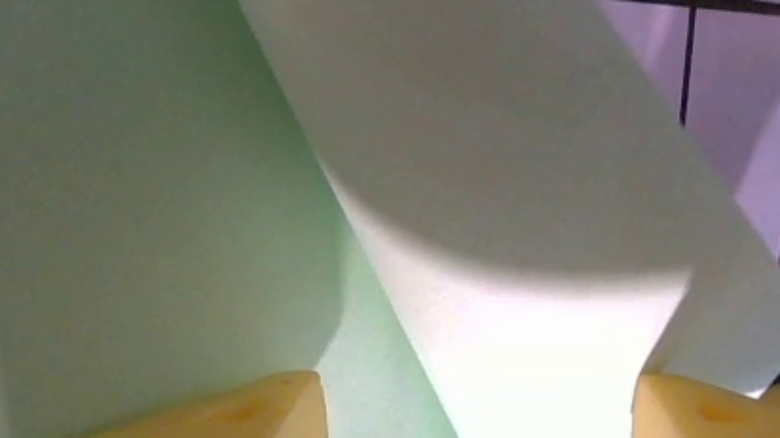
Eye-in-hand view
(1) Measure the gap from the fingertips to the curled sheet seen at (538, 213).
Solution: 2.6 cm
